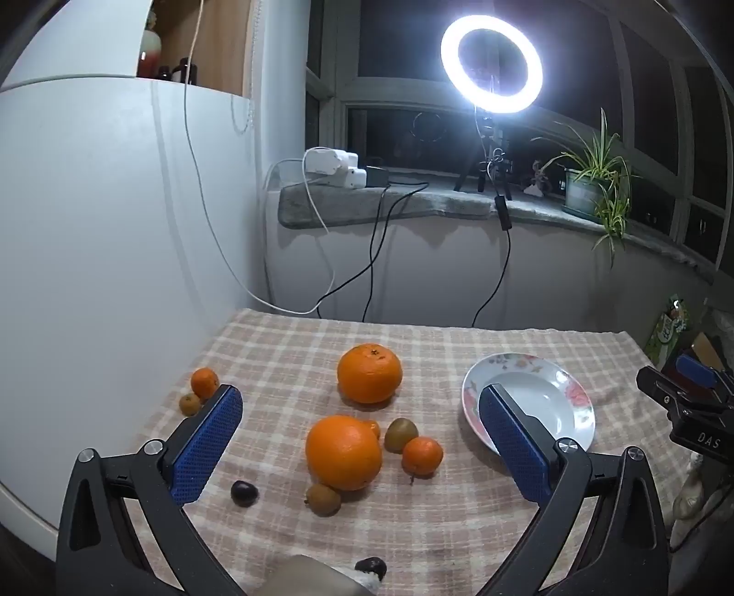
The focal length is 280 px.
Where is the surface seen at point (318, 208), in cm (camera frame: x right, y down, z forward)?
(-8.6, -18.9, 52.9)

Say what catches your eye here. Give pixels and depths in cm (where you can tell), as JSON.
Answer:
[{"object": "dark plum", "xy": [243, 493], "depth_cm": 19.0}, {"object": "white wall", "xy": [114, 229]}, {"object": "white flowered plate", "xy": [545, 404], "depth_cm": 29.1}]

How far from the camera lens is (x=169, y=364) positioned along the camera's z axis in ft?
1.008

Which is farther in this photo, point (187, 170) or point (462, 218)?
point (462, 218)

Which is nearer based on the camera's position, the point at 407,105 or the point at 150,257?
the point at 150,257

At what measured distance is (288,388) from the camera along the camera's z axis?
13.08 inches

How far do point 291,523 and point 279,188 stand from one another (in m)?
0.565

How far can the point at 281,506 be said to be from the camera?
7.77 inches

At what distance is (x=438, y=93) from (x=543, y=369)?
1.195 meters

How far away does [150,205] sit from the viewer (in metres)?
0.248

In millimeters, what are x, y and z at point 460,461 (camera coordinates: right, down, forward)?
(100, 159, 243)

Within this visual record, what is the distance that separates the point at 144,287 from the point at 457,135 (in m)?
1.310

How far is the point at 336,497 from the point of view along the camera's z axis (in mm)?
197

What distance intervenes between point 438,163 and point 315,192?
0.896 m

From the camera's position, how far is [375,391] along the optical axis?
0.298 m

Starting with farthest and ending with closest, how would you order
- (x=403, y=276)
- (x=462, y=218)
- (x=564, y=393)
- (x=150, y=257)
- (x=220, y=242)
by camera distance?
(x=403, y=276)
(x=462, y=218)
(x=220, y=242)
(x=564, y=393)
(x=150, y=257)

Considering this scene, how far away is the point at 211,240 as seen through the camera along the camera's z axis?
392 millimetres

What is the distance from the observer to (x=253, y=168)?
0.493 meters
